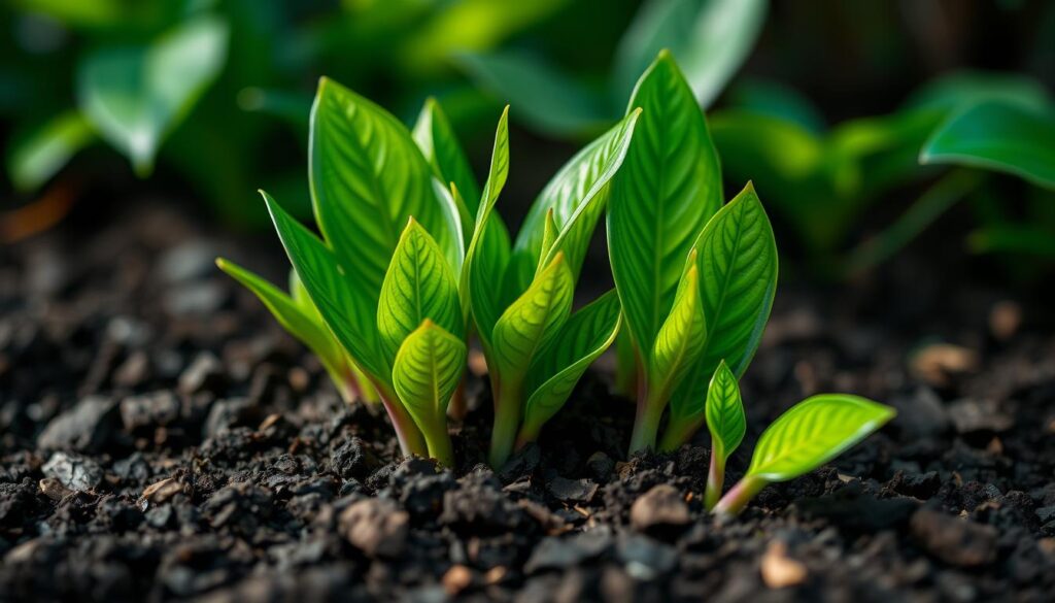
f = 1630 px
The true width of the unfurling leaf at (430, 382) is 12mm.
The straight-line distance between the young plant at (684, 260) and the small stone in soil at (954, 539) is 71mm.
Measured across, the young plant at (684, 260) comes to 30mm.
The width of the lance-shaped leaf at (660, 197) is 20mm.
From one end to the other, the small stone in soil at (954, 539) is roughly 15mm.
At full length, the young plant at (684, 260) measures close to 71mm.
